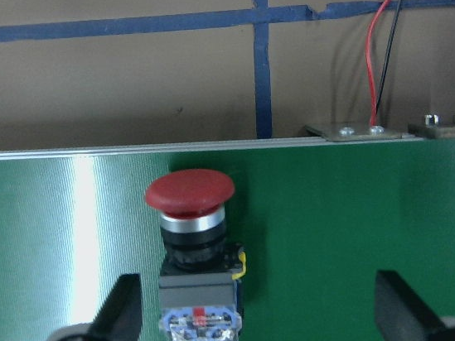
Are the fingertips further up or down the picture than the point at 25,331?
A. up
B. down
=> A. up
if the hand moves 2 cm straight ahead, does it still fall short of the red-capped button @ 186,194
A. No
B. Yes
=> A. No
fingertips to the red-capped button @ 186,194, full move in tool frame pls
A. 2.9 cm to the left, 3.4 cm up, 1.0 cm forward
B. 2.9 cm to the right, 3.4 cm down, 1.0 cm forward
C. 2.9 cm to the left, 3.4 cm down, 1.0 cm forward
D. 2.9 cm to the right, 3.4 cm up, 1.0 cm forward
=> A. 2.9 cm to the left, 3.4 cm up, 1.0 cm forward
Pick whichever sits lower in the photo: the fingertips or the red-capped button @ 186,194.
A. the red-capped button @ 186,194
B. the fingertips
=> B. the fingertips
